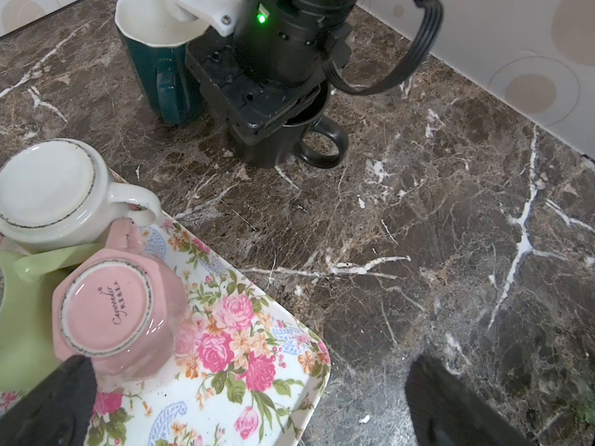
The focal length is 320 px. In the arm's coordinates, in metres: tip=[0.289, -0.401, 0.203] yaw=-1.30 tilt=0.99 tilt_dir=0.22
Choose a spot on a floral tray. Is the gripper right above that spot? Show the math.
Floral tray: pixel (242, 401)
Going straight down, the gripper lands at: (235, 381)
Gap right in the image ≈ 0.006 m
Gap up in the image ≈ -0.013 m
Image right, in the arm's axes = (cos(yaw), sin(yaw)) = (cos(-1.30), sin(-1.30)) = (0.267, -0.964)
Image up, in the arm's axes = (-sin(yaw), cos(yaw)) = (0.964, 0.267)
Move = gap right × image right + gap up × image up = 0.006 × (0.267, -0.964) + (-0.013) × (0.964, 0.267) = (-0.011, -0.009) m
Target = tip + move = (0.289, -0.401) + (-0.011, -0.009) = (0.278, -0.410) m
Length of the move = √((-0.011)² + (-0.009)²) = 0.014 m
Lined up (within 0.02 m)? 0.014 < 0.02, so yes
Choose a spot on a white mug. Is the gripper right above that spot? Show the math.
White mug: pixel (44, 192)
Going straight down, the gripper lands at: (235, 381)
Gap right in the image ≈ -0.141 m
Gap up in the image ≈ 0.110 m
Image right, in the arm's axes = (cos(yaw), sin(yaw)) = (cos(-1.30), sin(-1.30)) = (0.267, -0.964)
Image up, in the arm's axes = (-sin(yaw), cos(yaw)) = (0.964, 0.267)
Move = gap right × image right + gap up × image up = -0.141 × (0.267, -0.964) + 0.110 × (0.964, 0.267) = (0.068, 0.165) m
Target = tip + move = (0.289, -0.401) + (0.068, 0.165) = (0.357, -0.236) m
Length of the move = √(0.068² + 0.165²) = 0.178 m
Lined up (within 0.02 m)? 0.178 ≥ 0.02, so no
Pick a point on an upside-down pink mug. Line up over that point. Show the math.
Upside-down pink mug: pixel (114, 312)
Going straight down, the gripper lands at: (235, 381)
Gap right in the image ≈ -0.069 m
Gap up in the image ≈ 0.029 m
Image right, in the arm's axes = (cos(yaw), sin(yaw)) = (cos(-1.30), sin(-1.30)) = (0.267, -0.964)
Image up, in the arm's axes = (-sin(yaw), cos(yaw)) = (0.964, 0.267)
Move = gap right × image right + gap up × image up = -0.069 × (0.267, -0.964) + 0.029 × (0.964, 0.267) = (0.010, 0.074) m
Target = tip + move = (0.289, -0.401) + (0.010, 0.074) = (0.299, -0.327) m
Length of the move = √(0.010² + 0.074²) = 0.075 m
Lined up before moving (within 0.02 m)? 0.075 ≥ 0.02, so no
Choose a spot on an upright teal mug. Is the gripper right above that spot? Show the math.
Upright teal mug: pixel (153, 55)
Going straight down, the gripper lands at: (235, 381)
Gap right in the image ≈ -0.076 m
Gap up in the image ≈ 0.220 m
Image right, in the arm's axes = (cos(yaw), sin(yaw)) = (cos(-1.30), sin(-1.30)) = (0.267, -0.964)
Image up, in the arm's axes = (-sin(yaw), cos(yaw)) = (0.964, 0.267)
Move = gap right × image right + gap up × image up = -0.076 × (0.267, -0.964) + 0.220 × (0.964, 0.267) = (0.192, 0.132) m
Target = tip + move = (0.289, -0.401) + (0.192, 0.132) = (0.481, -0.269) m
Length of the move = √(0.192² + 0.132²) = 0.233 m
Lined up (within 0.02 m)? 0.233 ≥ 0.02, so no
